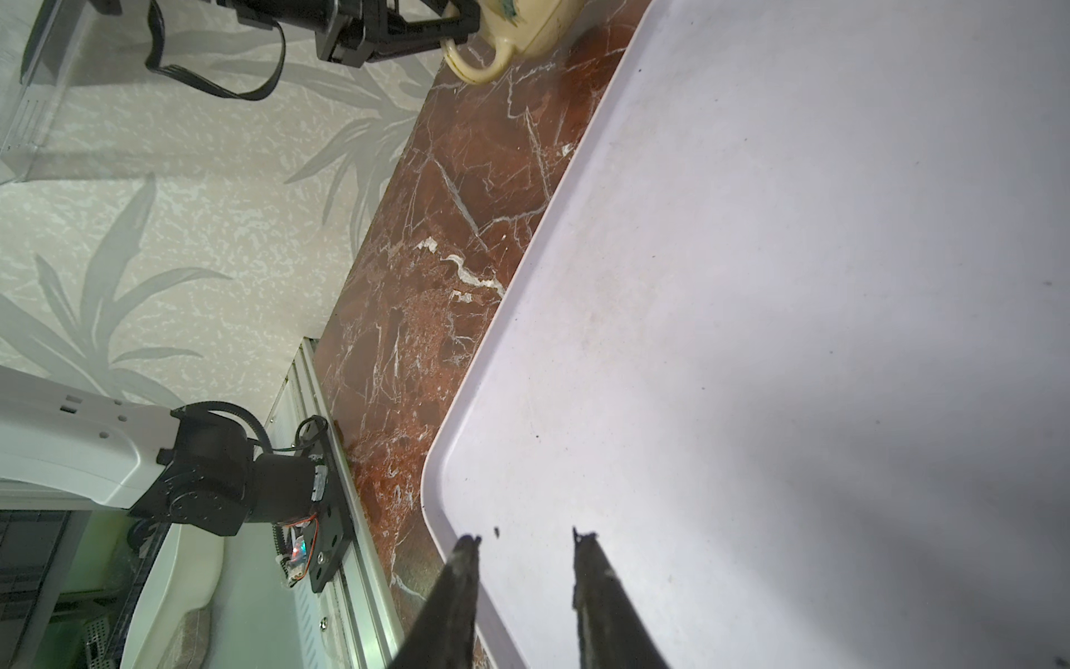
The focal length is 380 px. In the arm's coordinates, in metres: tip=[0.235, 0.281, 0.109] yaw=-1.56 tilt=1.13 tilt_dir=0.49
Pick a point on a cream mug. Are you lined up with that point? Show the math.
Cream mug: at (521, 26)
Spot straight below the gripper: (678, 545)
Offset right in the picture ~ -0.028 m
Offset up in the picture ~ 0.314 m
Picture right, in the arm's axes = (cos(yaw), sin(yaw)) = (cos(-1.56), sin(-1.56)) = (0.011, -1.000)
Picture up, in the arm's axes = (-sin(yaw), cos(yaw)) = (1.000, 0.011)
Move = offset right * picture right + offset up * picture up = -0.028 * (0.011, -1.000) + 0.314 * (1.000, 0.011) = (0.314, 0.031) m
Target = tip + move = (0.235, 0.281) + (0.314, 0.031) = (0.549, 0.312) m
Distance to move = sqrt(0.314**2 + 0.031**2) = 0.316 m
Lined up (within 0.02 m)? 0.316 >= 0.02, so no
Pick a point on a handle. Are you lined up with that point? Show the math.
Handle: at (477, 75)
Spot straight below the gripper: (678, 545)
Offset right in the picture ~ -0.067 m
Offset up in the picture ~ 0.296 m
Picture right, in the arm's axes = (cos(yaw), sin(yaw)) = (cos(-1.56), sin(-1.56)) = (0.011, -1.000)
Picture up, in the arm's axes = (-sin(yaw), cos(yaw)) = (1.000, 0.011)
Move = offset right * picture right + offset up * picture up = -0.067 * (0.011, -1.000) + 0.296 * (1.000, 0.011) = (0.295, 0.070) m
Target = tip + move = (0.235, 0.281) + (0.295, 0.070) = (0.530, 0.351) m
Distance to move = sqrt(0.295**2 + 0.070**2) = 0.303 m
Lined up (within 0.02 m)? 0.303 >= 0.02, so no
